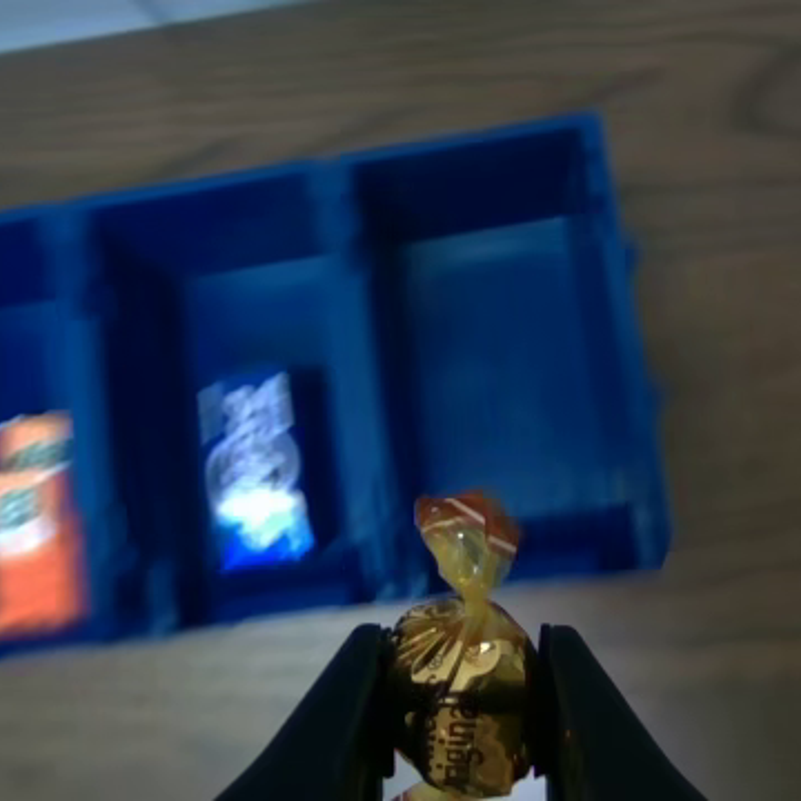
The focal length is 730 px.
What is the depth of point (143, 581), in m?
0.269
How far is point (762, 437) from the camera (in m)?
0.323
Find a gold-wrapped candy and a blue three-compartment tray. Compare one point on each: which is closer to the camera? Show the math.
Gold-wrapped candy: at (466, 655), depth ≈ 8.2 cm
Blue three-compartment tray: at (406, 270), depth ≈ 33.6 cm
Compare the depths: 8.2 < 33.6
Closer to the camera: gold-wrapped candy
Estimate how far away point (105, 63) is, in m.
0.360
